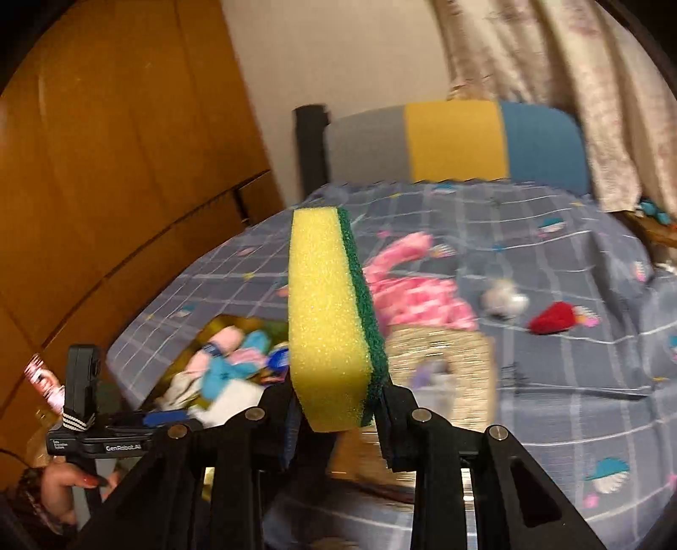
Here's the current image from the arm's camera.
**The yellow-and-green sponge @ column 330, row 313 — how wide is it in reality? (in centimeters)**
3 cm.

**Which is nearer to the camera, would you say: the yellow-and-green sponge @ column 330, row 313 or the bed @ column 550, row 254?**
The yellow-and-green sponge.

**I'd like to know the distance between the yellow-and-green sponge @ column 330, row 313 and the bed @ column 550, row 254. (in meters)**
0.62 m.

